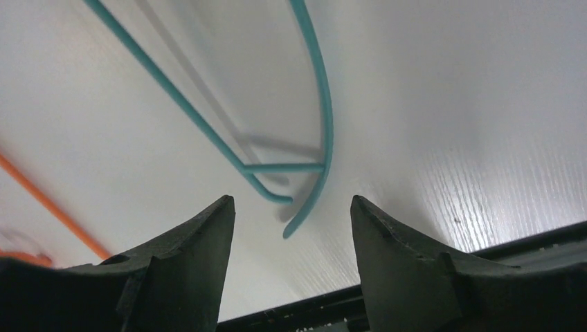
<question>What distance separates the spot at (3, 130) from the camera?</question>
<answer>It's 0.239 metres away.</answer>
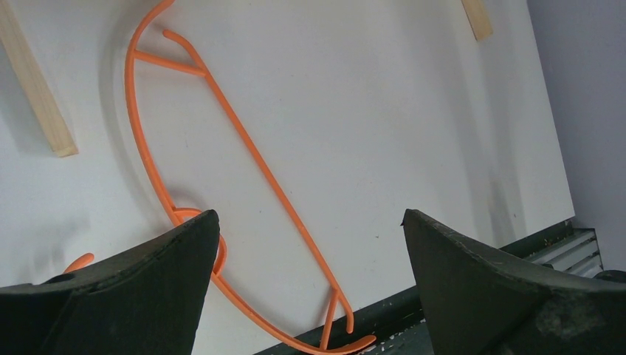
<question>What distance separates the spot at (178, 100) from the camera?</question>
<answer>It's 0.277 metres away.</answer>
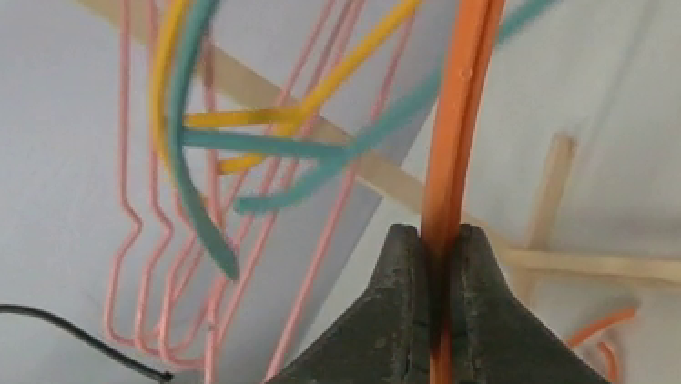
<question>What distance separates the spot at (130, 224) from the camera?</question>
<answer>It's 0.906 metres away.</answer>
